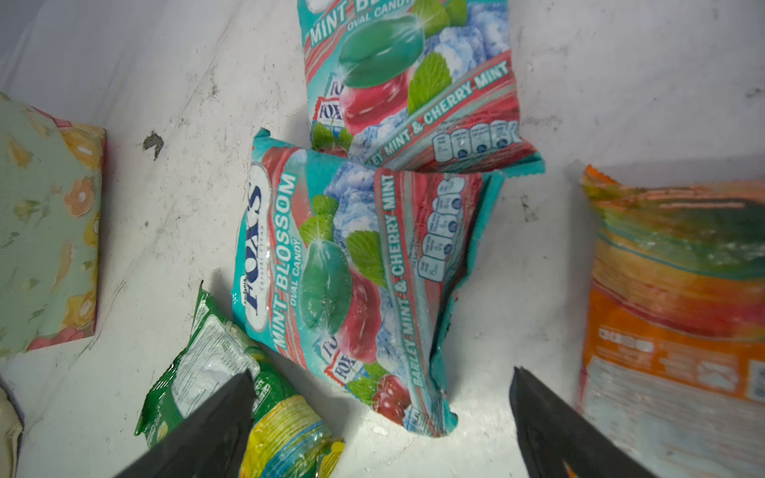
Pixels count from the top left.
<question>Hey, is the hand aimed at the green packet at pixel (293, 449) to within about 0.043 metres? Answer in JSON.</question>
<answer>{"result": false}</answer>
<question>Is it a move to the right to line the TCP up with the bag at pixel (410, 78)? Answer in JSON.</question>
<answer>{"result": true}</answer>
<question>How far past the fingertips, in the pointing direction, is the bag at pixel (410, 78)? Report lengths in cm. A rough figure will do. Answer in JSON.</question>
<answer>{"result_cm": 9}</answer>
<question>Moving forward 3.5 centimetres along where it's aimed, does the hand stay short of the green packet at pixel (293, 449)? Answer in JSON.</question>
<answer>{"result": false}</answer>
